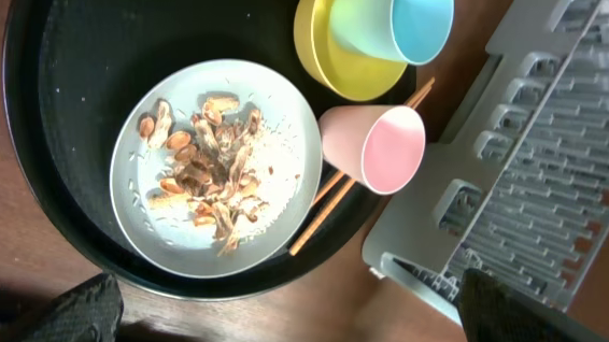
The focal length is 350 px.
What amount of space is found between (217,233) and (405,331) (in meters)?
0.403

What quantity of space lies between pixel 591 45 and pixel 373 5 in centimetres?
45.1

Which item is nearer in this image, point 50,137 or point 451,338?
point 50,137

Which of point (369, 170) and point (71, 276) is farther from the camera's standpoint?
point (369, 170)

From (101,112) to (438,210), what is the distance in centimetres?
35.4

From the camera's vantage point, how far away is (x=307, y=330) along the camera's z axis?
434 mm

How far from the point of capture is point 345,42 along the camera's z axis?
1.035 feet

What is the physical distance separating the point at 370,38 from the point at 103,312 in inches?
10.28

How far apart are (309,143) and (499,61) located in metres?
0.316

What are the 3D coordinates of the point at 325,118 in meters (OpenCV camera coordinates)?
(0.020, -0.051, 0.342)

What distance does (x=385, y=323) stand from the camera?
0.527 metres

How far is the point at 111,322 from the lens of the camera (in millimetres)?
90

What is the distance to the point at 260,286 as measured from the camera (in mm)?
350

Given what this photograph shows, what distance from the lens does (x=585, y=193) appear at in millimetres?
493

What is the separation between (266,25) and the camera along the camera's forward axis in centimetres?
29.6

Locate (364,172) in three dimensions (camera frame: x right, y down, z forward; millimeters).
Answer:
(54, 1, 323)

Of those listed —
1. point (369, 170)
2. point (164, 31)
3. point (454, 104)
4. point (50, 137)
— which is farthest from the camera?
point (454, 104)

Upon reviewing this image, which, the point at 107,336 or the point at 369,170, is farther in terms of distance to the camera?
the point at 369,170

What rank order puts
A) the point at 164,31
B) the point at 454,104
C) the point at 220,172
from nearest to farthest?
the point at 164,31 → the point at 220,172 → the point at 454,104

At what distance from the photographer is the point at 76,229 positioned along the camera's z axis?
24.5 centimetres

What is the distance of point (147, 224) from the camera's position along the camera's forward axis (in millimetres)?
273

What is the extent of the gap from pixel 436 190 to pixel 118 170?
13.40 inches

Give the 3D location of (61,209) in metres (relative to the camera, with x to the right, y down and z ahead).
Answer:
(-0.171, 0.027, 0.238)
